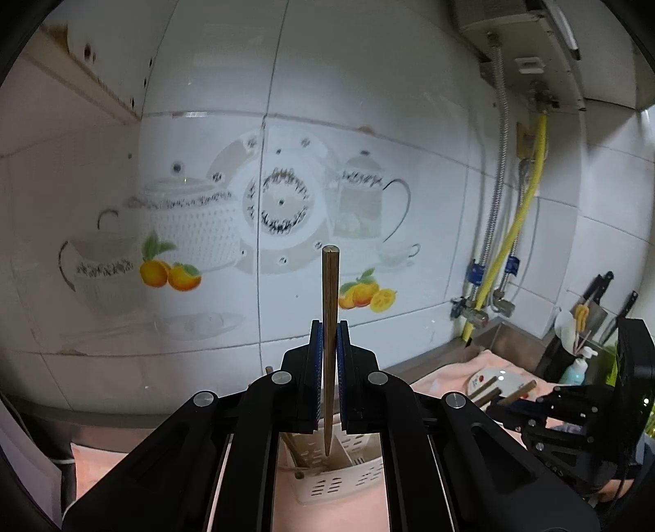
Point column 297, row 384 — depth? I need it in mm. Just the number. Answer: 77
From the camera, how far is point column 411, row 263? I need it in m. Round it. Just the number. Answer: 0.35
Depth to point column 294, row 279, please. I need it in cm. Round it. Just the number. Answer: 28
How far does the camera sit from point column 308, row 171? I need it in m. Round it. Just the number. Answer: 0.24
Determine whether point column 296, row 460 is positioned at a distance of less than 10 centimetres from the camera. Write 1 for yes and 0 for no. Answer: 0
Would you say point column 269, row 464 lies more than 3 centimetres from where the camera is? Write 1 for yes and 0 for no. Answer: 1
